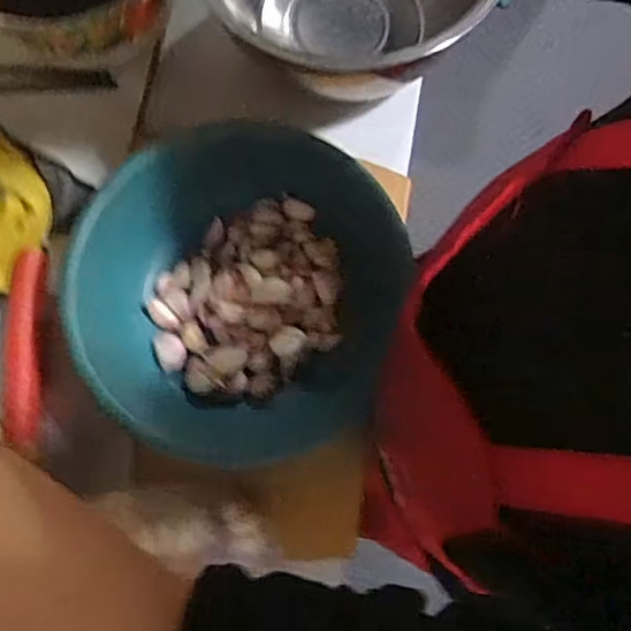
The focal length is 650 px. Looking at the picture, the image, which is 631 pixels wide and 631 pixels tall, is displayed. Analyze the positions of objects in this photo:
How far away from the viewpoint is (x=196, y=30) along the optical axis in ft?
2.391

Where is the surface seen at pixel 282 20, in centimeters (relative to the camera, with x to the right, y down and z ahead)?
(-3.6, -32.0, 70.8)

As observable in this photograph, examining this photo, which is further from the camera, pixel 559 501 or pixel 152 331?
pixel 152 331

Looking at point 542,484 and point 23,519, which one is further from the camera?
point 542,484

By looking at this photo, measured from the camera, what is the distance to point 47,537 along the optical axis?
0.241 m

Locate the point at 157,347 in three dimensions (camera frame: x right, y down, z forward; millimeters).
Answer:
(-142, 28, 588)

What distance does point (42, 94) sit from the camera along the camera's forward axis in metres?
0.661

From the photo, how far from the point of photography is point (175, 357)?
0.590m

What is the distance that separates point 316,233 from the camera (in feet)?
1.994

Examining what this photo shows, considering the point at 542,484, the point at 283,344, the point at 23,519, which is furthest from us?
the point at 283,344

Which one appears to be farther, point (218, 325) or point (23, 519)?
point (218, 325)

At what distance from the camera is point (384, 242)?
611 mm

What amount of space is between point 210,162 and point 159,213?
0.064 meters

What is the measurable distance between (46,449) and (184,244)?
218 mm

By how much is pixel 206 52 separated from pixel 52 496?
61.7cm

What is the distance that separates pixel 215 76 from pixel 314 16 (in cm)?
14.1

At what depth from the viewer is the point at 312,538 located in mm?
557

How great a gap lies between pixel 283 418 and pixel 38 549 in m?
0.353

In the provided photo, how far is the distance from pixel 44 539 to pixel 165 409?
0.302 meters

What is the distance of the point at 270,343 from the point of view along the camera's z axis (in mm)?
585

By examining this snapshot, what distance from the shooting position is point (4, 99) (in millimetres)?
660

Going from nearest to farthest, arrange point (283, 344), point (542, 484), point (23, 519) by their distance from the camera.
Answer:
1. point (23, 519)
2. point (542, 484)
3. point (283, 344)

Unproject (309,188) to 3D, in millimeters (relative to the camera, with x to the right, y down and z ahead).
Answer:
(-6, -117, 601)
